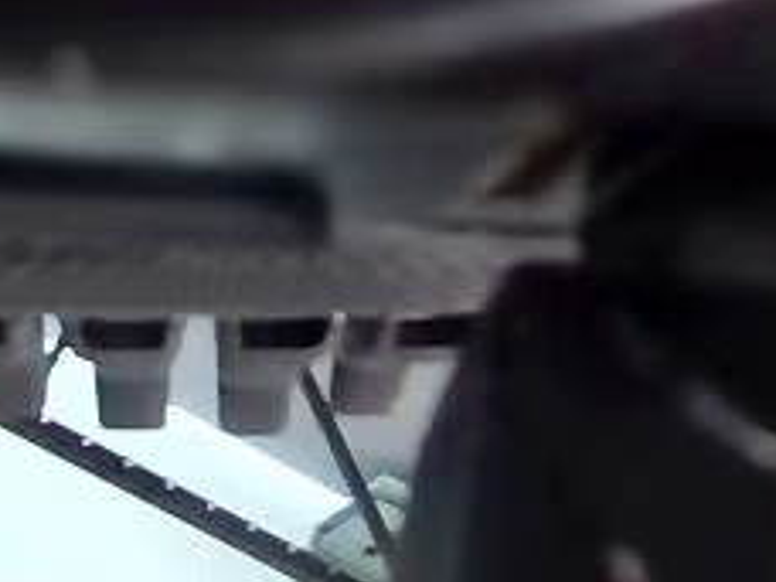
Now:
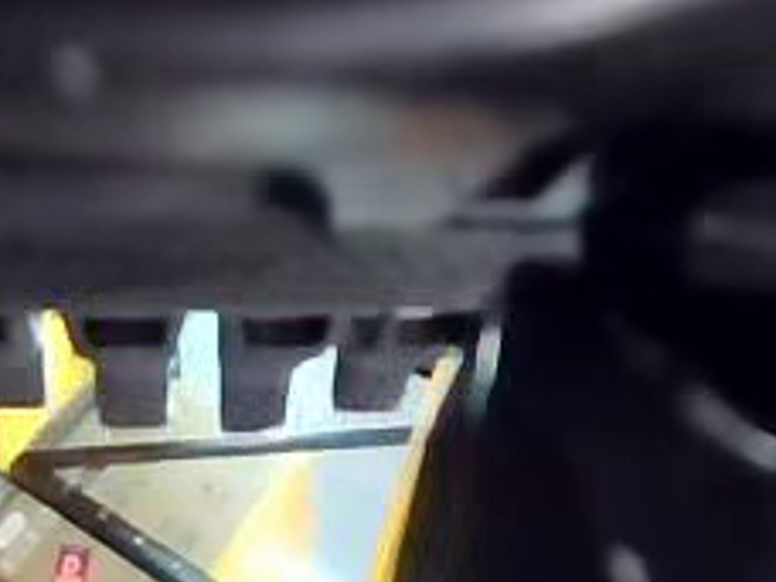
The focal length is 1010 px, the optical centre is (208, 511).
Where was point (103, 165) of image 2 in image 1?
on the gripper
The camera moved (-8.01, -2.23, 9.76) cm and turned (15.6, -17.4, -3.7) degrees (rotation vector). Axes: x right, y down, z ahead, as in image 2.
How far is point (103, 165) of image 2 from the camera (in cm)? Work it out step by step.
Same point in image 1: it moves with the camera, so can't triangulate
Estimated depth ≈ 5.2 cm
